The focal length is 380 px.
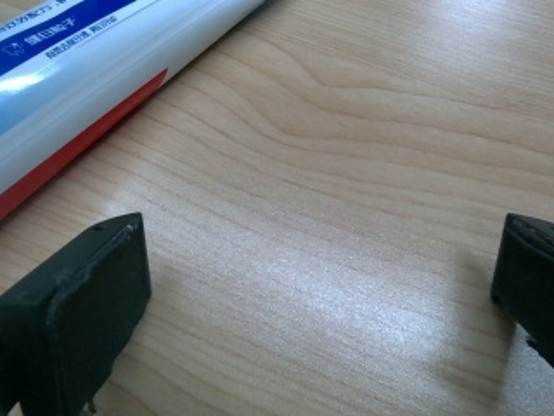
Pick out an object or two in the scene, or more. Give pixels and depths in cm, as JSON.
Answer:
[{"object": "tube", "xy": [32, 96], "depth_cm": 9.8}]

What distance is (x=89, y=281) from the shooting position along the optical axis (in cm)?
6.3

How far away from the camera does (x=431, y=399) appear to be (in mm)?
87

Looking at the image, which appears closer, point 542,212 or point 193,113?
point 542,212

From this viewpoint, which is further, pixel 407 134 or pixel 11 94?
pixel 407 134

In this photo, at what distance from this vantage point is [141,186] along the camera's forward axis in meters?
0.116

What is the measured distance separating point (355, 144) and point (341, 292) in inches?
1.90

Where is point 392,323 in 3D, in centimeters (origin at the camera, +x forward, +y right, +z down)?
(9.5, 3.0, 2.9)

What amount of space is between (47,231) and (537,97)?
0.164 metres

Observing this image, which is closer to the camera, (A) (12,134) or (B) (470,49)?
(A) (12,134)

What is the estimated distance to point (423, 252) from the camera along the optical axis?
0.104 m

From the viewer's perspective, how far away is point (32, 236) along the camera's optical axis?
109 mm

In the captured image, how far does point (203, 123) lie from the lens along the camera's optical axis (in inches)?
4.96

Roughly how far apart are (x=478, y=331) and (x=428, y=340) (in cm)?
1.3

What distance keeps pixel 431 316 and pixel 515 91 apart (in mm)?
88

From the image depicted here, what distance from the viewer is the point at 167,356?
3.68 inches

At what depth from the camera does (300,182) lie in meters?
0.115

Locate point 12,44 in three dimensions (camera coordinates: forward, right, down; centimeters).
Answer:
(10.0, -6.9, -4.3)
